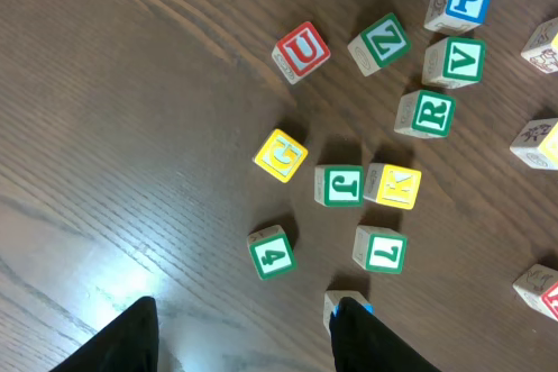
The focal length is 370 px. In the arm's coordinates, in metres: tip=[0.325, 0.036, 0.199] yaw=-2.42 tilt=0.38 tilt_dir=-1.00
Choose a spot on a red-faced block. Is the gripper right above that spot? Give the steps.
Red-faced block: at (301, 53)
Where the gripper would land: (226, 210)
Gap right in the picture ≈ 0.052 m
Gap up in the picture ≈ 0.118 m
Picture right, in the arm's axes = (cos(yaw), sin(yaw)) = (cos(-2.42), sin(-2.42)) = (-0.751, -0.661)
Picture up, in the arm's axes = (-sin(yaw), cos(yaw)) = (0.661, -0.751)
Move = gap right · picture right + gap up · picture up = 0.052 · (-0.751, -0.661) + 0.118 · (0.661, -0.751) = (0.039, -0.123) m
New position = tip + move = (0.325, 0.036) + (0.039, -0.123) = (0.364, -0.087) m
Length of the move = √(0.039² + (-0.123)²) = 0.129 m
Lined up (within 0.02 m)? 0.129 ≥ 0.02, so no
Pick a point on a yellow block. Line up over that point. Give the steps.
Yellow block: at (281, 155)
Where the gripper would land: (226, 210)
Gap right in the picture ≈ 0.039 m
Gap up in the picture ≈ 0.044 m
Picture right, in the arm's axes = (cos(yaw), sin(yaw)) = (cos(-2.42), sin(-2.42)) = (-0.751, -0.661)
Picture up, in the arm's axes = (-sin(yaw), cos(yaw)) = (0.661, -0.751)
Move = gap right · picture right + gap up · picture up = 0.039 · (-0.751, -0.661) + 0.044 · (0.661, -0.751) = (0.000, -0.059) m
New position = tip + move = (0.325, 0.036) + (0.000, -0.059) = (0.325, -0.023) m
Length of the move = √(0.000² + (-0.059)²) = 0.059 m
Lined up to begin with (within 0.02 m)? 0.059 ≥ 0.02, so no
